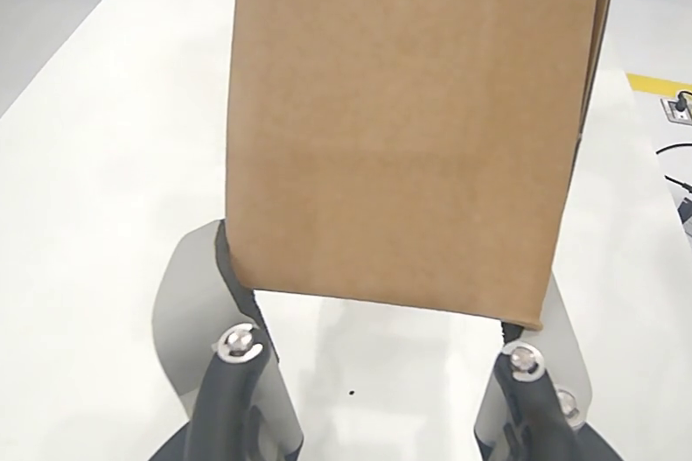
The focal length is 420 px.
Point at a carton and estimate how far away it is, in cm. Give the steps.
Pixel: (402, 131)
Edges: (233, 31), (592, 81)
Span in pixels = √((592 − 233)² + (81 − 31)²) = 362 px
Real span ≈ 8.0 cm
Depth = focal length × real span ÷ span in pixels = 420 × 8.0 ÷ 362 = 9.3 cm
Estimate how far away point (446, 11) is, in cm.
8.8
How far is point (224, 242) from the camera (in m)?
0.11
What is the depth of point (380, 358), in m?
0.27
